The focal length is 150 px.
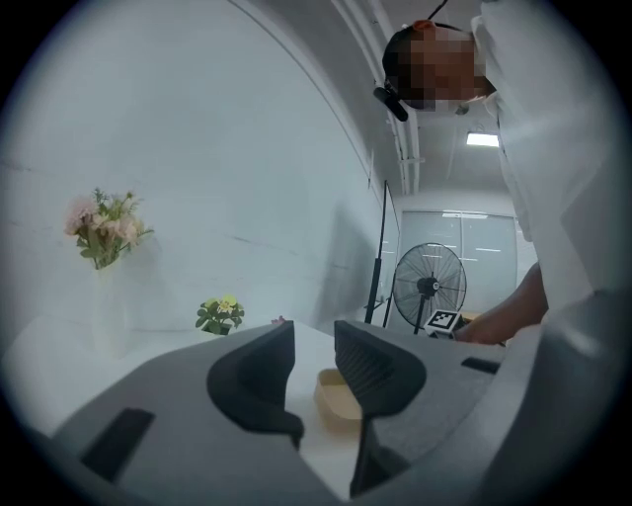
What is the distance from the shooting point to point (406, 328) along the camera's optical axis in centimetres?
215.2

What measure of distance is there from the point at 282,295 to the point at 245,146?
2.022ft

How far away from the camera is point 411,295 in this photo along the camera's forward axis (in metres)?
1.20

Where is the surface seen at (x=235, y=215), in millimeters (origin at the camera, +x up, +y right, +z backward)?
(111, -258, -445)

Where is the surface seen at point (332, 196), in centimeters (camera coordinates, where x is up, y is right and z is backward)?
(35.3, 11.8, -93.2)

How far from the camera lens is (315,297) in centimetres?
86.7

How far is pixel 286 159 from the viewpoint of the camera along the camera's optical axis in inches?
23.25

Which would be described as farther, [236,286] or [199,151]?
[236,286]

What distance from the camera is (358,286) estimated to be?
1555 mm

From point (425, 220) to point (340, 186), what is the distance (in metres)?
2.29

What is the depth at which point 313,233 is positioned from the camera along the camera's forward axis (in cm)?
79.9

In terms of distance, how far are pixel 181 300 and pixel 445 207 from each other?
346.9cm

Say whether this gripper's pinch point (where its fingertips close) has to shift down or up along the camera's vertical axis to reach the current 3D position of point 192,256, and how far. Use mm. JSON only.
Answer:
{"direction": "up", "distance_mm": 35}

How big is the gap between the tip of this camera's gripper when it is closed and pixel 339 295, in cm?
109.7

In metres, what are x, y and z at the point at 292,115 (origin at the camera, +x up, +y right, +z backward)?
(0.664, -0.106, -0.575)

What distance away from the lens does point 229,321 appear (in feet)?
1.02

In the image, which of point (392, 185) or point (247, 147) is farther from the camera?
point (392, 185)

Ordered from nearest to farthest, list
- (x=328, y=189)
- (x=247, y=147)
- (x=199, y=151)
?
(x=199, y=151) < (x=247, y=147) < (x=328, y=189)

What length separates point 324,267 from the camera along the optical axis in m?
0.92

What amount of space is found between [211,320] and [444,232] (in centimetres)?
317.0

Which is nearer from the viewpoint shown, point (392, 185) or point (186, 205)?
point (186, 205)

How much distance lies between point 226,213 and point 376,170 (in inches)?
91.34

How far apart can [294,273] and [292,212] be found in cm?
28.5

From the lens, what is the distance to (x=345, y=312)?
1297 mm

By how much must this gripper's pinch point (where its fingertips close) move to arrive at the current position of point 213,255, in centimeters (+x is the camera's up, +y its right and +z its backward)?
(3.7, -31.2, -28.8)

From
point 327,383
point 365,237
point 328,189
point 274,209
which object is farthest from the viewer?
point 365,237

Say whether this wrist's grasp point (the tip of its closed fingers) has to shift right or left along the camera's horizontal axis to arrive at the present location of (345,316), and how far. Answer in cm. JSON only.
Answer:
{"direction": "right", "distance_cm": 28.5}
